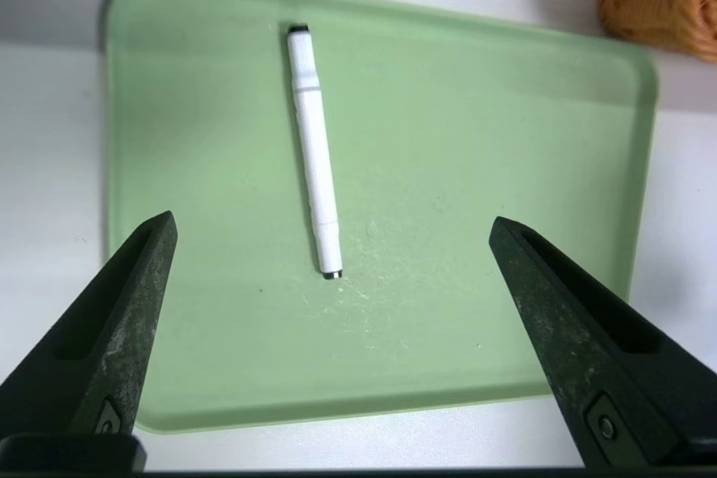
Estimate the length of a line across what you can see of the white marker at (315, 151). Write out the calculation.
Physical size ≈ 15.4 cm
Opposite edges: (298, 25), (332, 278)
Size in pixels = √((332 - 298)² + (278 - 25)²) = 255 px
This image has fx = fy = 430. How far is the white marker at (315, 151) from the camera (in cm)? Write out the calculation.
Distance from the camera = focal length · physical size / size in pixels = 430 · 15.4 / 255 = 26.0 cm
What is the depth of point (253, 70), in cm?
25.9
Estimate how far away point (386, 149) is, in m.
0.28
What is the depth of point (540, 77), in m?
0.31
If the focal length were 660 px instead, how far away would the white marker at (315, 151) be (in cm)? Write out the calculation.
Distance from the camera = focal length · physical size / size in pixels = 660 · 15.4 / 255 = 39.9 cm
